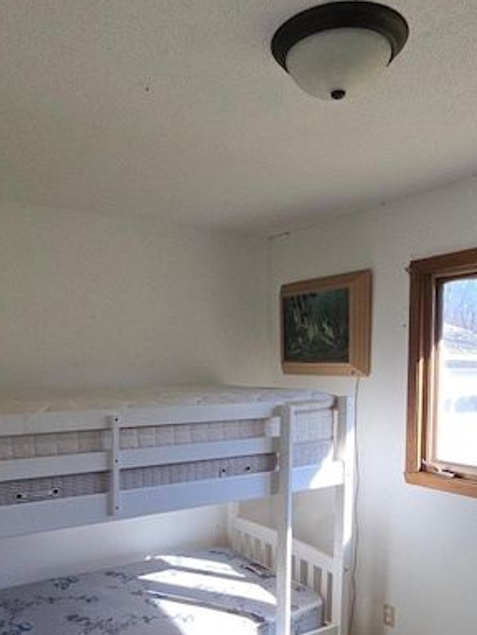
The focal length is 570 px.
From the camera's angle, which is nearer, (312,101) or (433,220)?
(312,101)

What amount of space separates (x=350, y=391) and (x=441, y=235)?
31.8 inches

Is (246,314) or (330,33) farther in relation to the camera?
(246,314)

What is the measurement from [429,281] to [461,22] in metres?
1.30

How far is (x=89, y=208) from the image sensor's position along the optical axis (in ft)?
9.32

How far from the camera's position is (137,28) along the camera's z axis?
1.37 m

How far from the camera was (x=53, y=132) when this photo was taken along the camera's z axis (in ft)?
6.32

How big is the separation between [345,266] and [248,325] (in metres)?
0.71

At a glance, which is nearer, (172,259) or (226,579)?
(226,579)

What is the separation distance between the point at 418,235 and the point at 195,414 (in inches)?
50.1

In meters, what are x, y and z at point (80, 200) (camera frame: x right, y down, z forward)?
(-0.72, -0.49, 2.69)

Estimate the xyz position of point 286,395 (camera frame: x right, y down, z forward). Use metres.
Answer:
(0.20, 0.35, 2.43)

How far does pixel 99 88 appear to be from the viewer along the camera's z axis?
64.1 inches

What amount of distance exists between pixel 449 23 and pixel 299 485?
1608 millimetres

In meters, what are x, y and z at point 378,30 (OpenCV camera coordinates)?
(0.28, -0.57, 1.32)

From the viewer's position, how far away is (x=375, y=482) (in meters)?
2.62

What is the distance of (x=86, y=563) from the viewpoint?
266 cm

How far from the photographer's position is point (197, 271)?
10.5 ft

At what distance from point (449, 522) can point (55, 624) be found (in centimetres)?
166

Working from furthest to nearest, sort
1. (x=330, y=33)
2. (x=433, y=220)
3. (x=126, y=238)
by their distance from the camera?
(x=126, y=238)
(x=433, y=220)
(x=330, y=33)

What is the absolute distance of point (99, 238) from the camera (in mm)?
2929

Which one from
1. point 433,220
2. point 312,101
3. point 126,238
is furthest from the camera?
point 126,238

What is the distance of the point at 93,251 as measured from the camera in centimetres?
290
